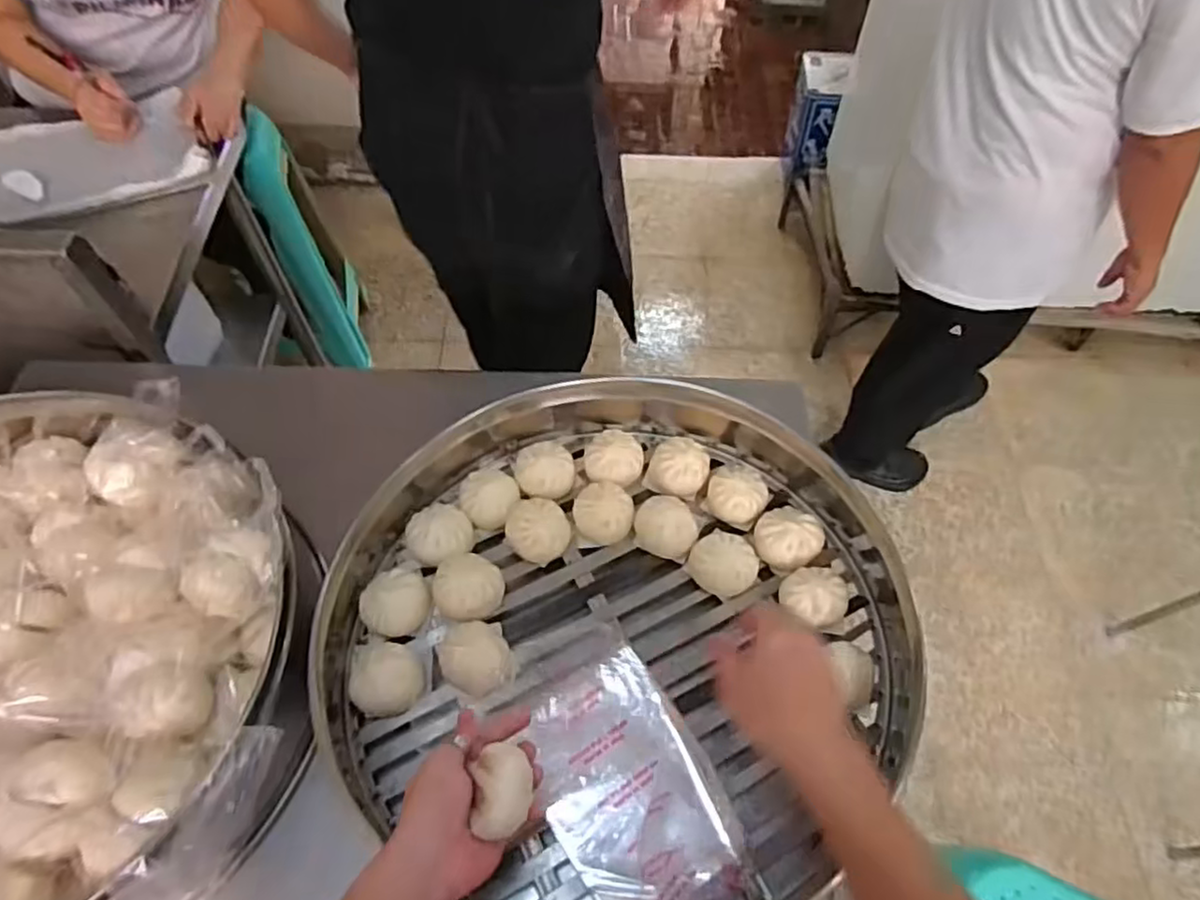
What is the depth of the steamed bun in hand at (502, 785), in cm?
51.4
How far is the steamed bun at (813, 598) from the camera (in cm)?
71.0
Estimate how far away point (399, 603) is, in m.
0.67
